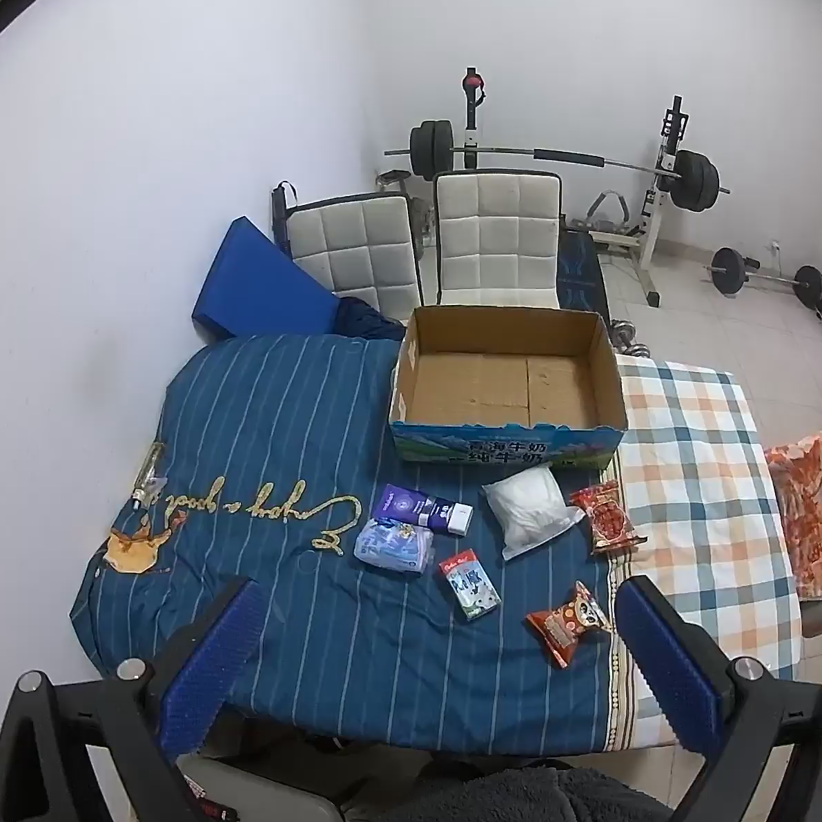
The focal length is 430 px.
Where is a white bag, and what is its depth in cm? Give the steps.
Position in the image: (530, 510)
Edge pixels: (515, 474), (547, 542)
Span in the image = √((547 - 515)² + (542 - 474)²) = 75 px
Physical span ≈ 10.7 cm
Distance from the camera = focal length · physical span / span in the image = 430 · 10.7 / 75 = 61.3 cm
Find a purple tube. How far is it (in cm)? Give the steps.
Position in the image: (426, 511)
Edge pixels: (377, 500), (469, 525)
Span in the image = √((469 - 377)² + (525 - 500)²) = 95 px
Physical span ≈ 14.6 cm
Distance from the camera = focal length · physical span / span in the image = 430 · 14.6 / 95 = 66.1 cm
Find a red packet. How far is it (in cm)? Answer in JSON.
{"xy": [607, 520], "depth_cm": 58.7}
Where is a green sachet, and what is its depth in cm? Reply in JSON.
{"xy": [469, 584], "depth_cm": 55.3}
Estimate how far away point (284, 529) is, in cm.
62.8
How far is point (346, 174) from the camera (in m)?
1.461
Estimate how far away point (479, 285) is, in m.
1.411
